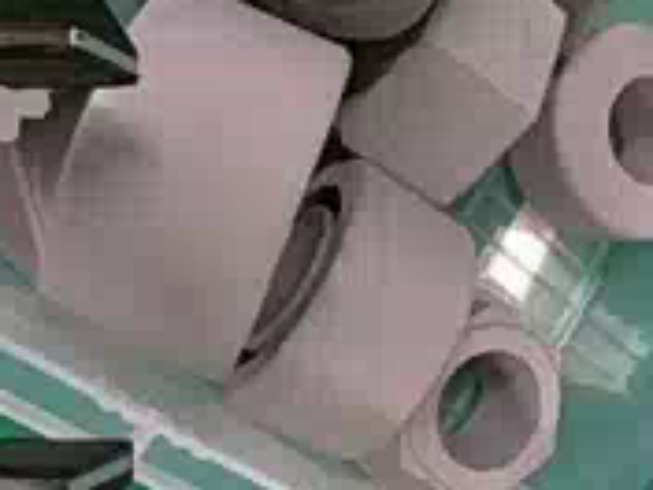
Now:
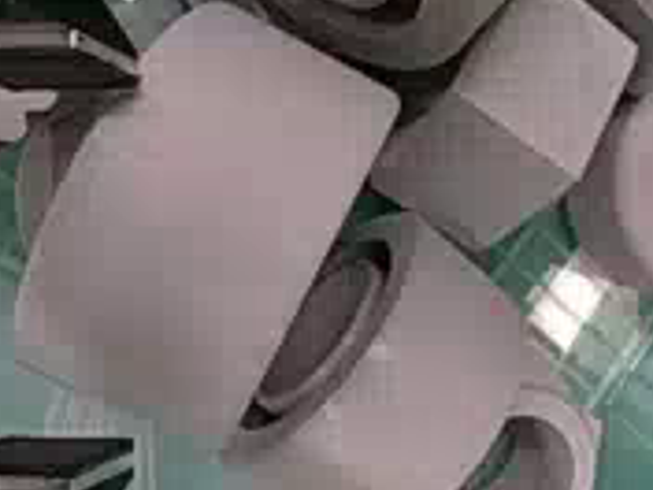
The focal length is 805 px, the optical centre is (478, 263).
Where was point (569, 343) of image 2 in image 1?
[523, 295]
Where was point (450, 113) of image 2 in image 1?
[409, 75]
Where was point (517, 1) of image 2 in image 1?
out of view
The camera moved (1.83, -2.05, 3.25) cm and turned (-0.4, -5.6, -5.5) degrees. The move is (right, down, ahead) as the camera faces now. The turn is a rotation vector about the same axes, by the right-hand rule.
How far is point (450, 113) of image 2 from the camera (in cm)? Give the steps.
Match in image 1: (409, 75)
Lens distortion: small
With the camera's turn undone = (409, 75) rotated by (0.4, 5.6, 5.5) degrees = (506, 68)
Parallax in x = 506 - 450 = 56 px
Pixels from centre = 506 - 478 = 28 px
Depth = (focal length * move right - pixels from centre * move ahead) / parallax = (805 * 1.83 - 28 * 3.25) / 56 = (1473.15 - 91) / 56 = 1382.15 / 56 = 24.7 cm
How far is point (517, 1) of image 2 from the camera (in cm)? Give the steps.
Match in image 1: out of view, so can't triangulate
Depth ≈ 23.8 cm
